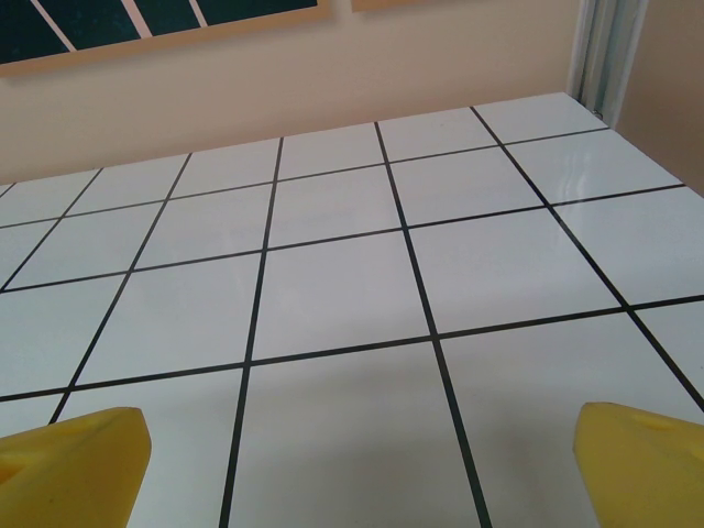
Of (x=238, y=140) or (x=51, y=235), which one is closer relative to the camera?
(x=51, y=235)

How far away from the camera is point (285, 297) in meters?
0.266

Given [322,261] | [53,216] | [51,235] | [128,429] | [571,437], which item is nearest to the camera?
[128,429]

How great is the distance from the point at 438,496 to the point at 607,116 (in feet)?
1.430

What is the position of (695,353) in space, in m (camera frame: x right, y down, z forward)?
(0.157, 0.039, 0.196)

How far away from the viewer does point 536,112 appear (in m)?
0.415

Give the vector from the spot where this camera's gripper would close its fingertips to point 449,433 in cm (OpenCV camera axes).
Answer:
(4.0, 3.6, 9.2)

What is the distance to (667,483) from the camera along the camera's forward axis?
0.067m

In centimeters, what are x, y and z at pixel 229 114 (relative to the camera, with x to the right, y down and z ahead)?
(-12.9, -16.2, 45.5)

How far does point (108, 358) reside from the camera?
249mm

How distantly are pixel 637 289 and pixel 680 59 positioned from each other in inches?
9.93

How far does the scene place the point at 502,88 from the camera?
0.460 m

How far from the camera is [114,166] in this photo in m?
0.464

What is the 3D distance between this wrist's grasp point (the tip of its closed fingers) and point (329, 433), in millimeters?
108

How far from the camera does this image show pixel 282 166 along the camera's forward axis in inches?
15.96

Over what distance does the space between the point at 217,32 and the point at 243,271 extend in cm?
25.8

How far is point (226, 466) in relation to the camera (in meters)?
0.188

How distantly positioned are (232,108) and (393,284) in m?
0.300

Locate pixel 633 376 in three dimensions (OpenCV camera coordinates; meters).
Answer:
(0.126, 0.048, 0.192)

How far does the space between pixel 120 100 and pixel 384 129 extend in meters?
0.270

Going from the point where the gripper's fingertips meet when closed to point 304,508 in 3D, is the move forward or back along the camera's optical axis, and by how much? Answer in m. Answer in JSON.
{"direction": "forward", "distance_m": 0.077}

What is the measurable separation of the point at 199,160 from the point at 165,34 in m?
0.117

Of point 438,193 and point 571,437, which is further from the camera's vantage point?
point 438,193

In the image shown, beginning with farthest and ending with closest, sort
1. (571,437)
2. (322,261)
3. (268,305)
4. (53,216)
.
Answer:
1. (53,216)
2. (322,261)
3. (268,305)
4. (571,437)

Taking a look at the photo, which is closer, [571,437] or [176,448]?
[571,437]

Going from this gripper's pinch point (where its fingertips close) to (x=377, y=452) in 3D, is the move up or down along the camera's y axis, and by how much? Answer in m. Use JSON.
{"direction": "down", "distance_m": 0.043}

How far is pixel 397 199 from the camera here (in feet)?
1.093
